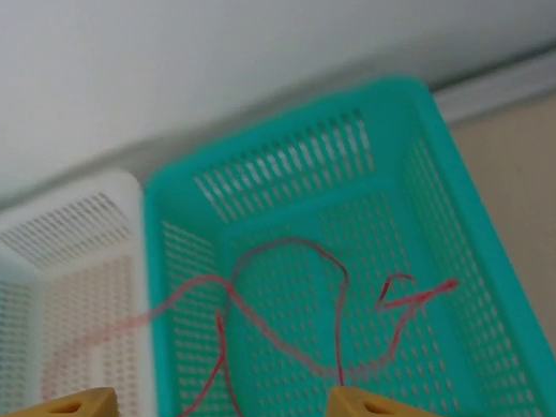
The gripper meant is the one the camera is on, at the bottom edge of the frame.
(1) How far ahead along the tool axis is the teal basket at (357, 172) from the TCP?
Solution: Around 343 mm forward.
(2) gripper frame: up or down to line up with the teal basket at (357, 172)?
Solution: Move the gripper down.
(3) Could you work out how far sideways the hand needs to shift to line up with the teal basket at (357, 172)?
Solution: Best guess: 131 mm to the right.
